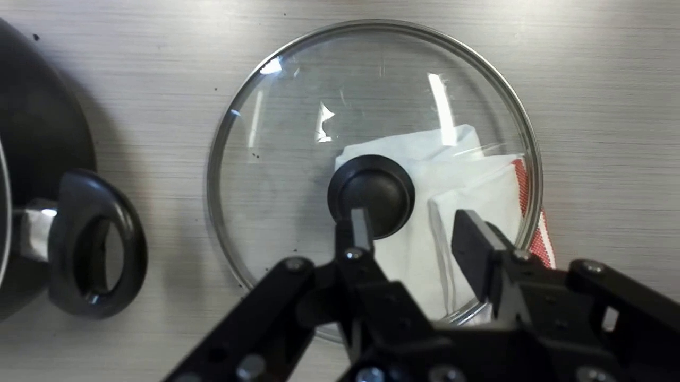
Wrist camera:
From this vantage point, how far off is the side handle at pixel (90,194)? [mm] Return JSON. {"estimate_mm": 204}
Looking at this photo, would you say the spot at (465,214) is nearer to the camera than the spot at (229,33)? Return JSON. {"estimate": true}
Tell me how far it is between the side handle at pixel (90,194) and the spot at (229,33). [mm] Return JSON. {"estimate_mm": 156}
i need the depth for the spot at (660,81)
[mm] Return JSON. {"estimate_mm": 301}
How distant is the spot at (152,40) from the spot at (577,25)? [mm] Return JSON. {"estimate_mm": 319}
